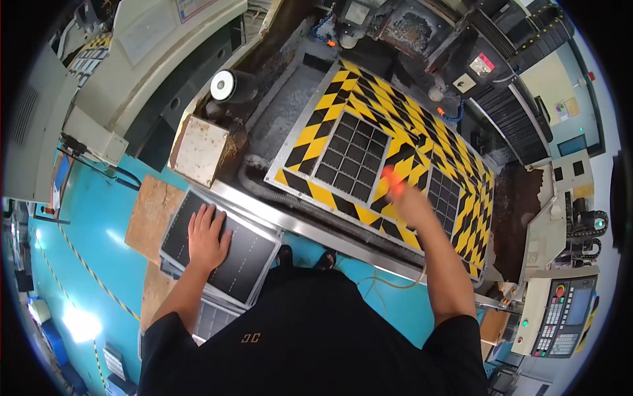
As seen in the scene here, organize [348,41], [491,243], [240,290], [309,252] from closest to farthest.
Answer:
[240,290] < [348,41] < [491,243] < [309,252]

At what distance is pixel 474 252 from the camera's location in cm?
66.2

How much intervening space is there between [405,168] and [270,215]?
1.551 feet

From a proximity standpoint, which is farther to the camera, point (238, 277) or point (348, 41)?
point (348, 41)

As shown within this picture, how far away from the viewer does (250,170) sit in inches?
22.46

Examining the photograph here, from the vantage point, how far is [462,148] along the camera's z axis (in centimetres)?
74.9

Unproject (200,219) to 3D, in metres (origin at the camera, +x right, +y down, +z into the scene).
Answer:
(-0.270, 0.046, 0.419)

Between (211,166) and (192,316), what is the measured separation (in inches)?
12.45

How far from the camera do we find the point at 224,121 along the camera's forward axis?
17.28 inches

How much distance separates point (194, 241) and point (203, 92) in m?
0.336

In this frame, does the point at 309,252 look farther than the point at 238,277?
Yes

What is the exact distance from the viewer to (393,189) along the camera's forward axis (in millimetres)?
458

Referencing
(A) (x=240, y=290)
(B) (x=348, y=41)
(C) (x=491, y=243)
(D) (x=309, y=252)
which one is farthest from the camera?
(D) (x=309, y=252)

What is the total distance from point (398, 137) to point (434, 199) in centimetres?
25.9

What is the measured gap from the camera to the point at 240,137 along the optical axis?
1.570 ft

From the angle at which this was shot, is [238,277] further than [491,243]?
No

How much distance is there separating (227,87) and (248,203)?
24.0cm

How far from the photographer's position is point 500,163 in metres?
0.905

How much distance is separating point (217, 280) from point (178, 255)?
0.122m

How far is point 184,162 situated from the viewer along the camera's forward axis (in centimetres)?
37.1

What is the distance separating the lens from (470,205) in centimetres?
69.5

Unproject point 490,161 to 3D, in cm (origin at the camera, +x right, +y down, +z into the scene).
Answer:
(108.4, -23.6, 90.8)

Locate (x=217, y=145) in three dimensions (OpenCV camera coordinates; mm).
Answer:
(-199, -110, 368)
